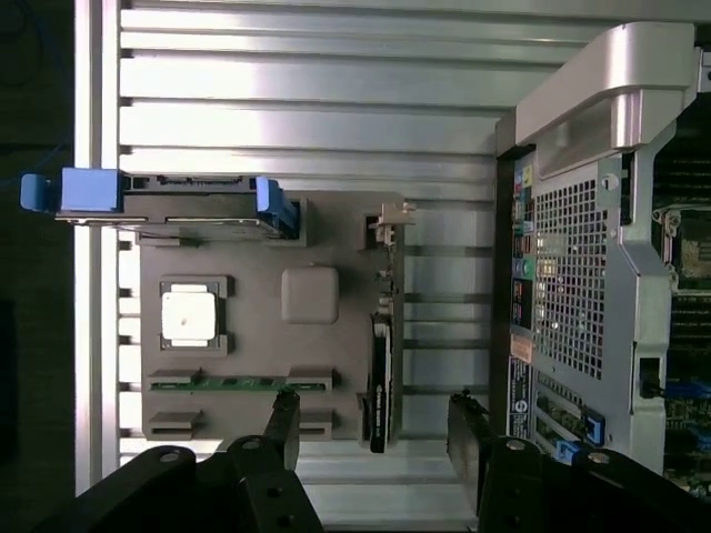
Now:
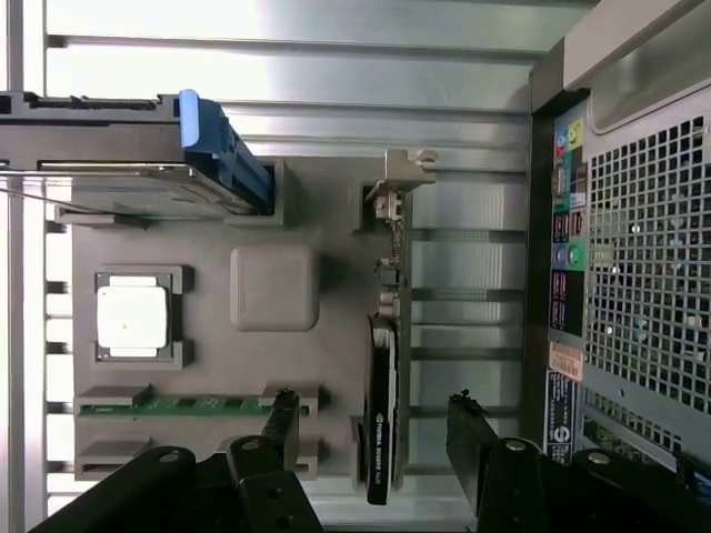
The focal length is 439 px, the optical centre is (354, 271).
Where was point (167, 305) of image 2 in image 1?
[215, 307]
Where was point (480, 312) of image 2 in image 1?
[458, 311]
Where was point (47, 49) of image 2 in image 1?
[120, 107]
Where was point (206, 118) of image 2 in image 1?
[272, 192]
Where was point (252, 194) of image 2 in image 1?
[287, 227]
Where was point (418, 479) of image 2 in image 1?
[409, 442]
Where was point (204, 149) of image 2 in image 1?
[270, 211]
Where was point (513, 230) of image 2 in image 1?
[484, 246]
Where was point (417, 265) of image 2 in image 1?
[408, 275]
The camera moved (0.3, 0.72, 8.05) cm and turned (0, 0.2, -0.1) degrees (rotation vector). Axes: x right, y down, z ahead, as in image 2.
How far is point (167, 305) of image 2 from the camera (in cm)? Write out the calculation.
Same point in image 1: (215, 307)
Lens distortion: small
Without the rotation = (215, 307) rotated by (0, -0.2, 0.1) degrees = (213, 307)
Parallax in x = 213 - 167 = 46 px
Pixels from centre = 213 - 354 = -141 px
Depth = (focal length × move right - pixels from centre × move ahead) / parallax = (439 × 0.3 - (-141) × 8.05) / 46 = (131.7 - (-1135.05)) / 46 = 1266.75 / 46 = 27.5 cm
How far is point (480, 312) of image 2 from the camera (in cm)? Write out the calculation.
Same point in image 1: (458, 311)
Lens distortion: small
Without the rotation = (458, 311) rotated by (0, -0.2, 0.1) degrees = (456, 311)
Parallax in x = 456 - 480 = -24 px
Pixels from centre = 456 - 354 = 102 px
Depth = (focal length × move right - pixels from centre × move ahead) / parallax = (439 × 0.3 - 102 × 8.05) / (-24) = (131.7 - 821.1) / (-24) = -689.4 / (-24) = 28.7 cm
